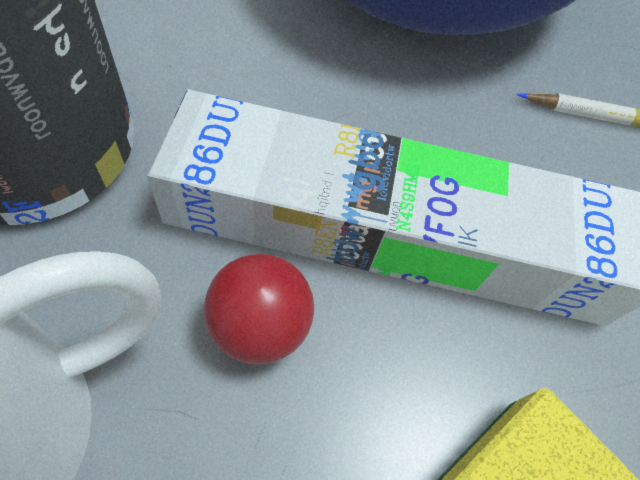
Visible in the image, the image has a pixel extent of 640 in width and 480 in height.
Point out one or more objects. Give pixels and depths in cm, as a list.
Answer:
- box (400, 208): 19.6 cm

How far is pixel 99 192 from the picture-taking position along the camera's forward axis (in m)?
0.221

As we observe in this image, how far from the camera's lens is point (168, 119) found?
9.92 inches

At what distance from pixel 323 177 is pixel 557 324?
0.117 metres

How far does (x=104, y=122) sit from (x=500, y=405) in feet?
0.619

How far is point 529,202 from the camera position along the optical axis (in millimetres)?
203

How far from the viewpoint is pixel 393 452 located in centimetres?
18.9

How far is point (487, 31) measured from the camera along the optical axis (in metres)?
0.262

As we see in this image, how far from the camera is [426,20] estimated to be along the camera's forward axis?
24.8 cm

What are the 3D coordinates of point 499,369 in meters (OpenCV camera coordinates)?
(0.072, 0.052, 0.208)

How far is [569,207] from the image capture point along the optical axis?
0.204 metres

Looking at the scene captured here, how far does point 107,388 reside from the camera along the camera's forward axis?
0.190 metres

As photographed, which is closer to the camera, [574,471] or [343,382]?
[574,471]

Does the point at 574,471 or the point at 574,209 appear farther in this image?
the point at 574,209

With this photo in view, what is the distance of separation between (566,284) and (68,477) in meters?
0.188

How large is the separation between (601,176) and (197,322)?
208 millimetres

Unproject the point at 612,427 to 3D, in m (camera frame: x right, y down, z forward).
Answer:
(0.113, 0.072, 0.201)

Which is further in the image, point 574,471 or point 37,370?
point 574,471
